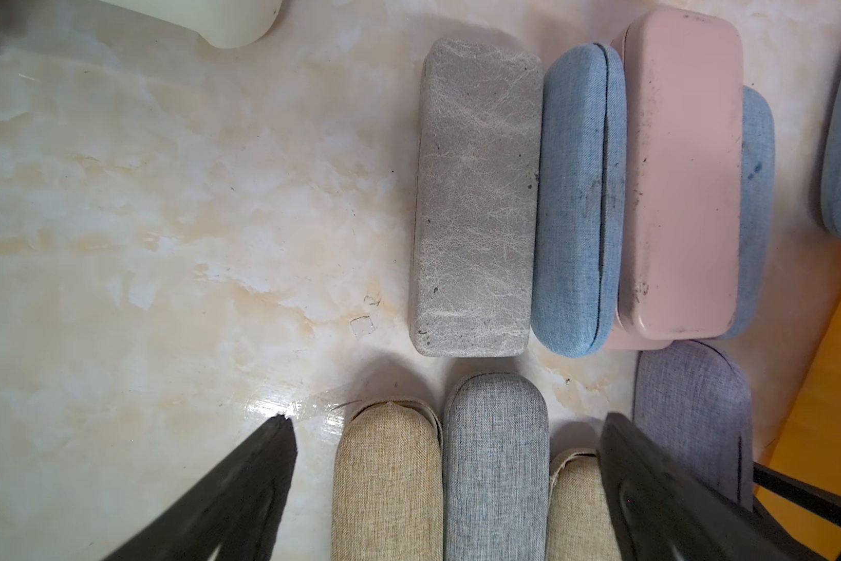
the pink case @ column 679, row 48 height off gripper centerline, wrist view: up by 9.3 centimetres
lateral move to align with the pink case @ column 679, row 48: right by 12.2 centimetres
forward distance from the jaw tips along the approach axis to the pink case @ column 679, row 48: 13.6 centimetres
